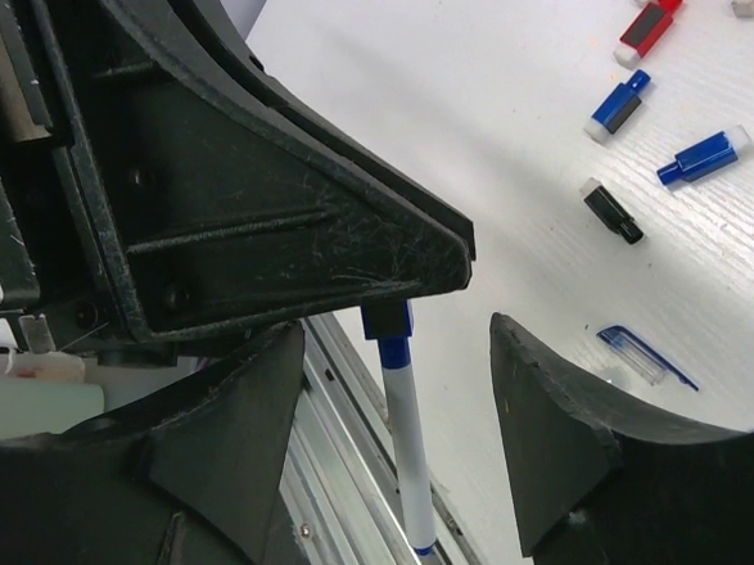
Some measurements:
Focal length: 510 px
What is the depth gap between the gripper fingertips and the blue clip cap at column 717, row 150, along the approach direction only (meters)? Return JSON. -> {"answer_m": 0.106}
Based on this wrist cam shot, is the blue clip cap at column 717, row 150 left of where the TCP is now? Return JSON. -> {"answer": false}
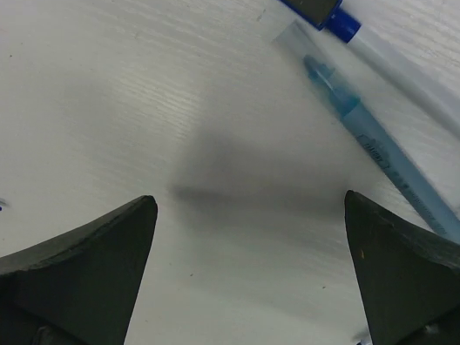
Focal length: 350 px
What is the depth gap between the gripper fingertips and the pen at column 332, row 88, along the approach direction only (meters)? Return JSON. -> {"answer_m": 0.025}
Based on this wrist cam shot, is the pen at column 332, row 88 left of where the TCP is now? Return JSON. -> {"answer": false}
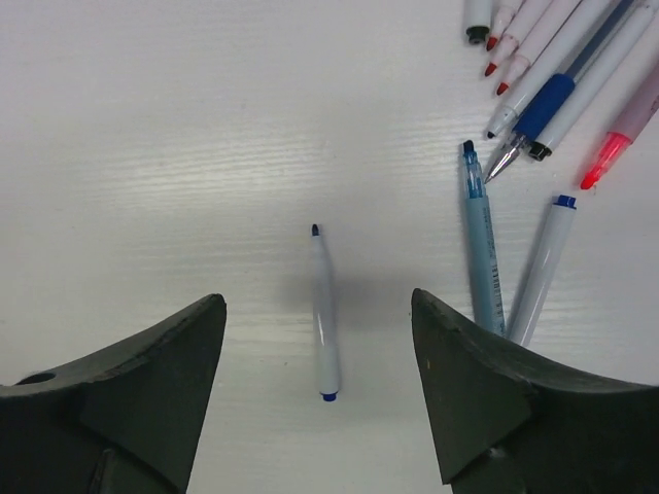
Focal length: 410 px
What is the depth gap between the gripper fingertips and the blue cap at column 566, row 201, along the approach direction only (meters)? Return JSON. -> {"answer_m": 0.053}
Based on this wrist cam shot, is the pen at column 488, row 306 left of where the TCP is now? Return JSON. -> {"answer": false}
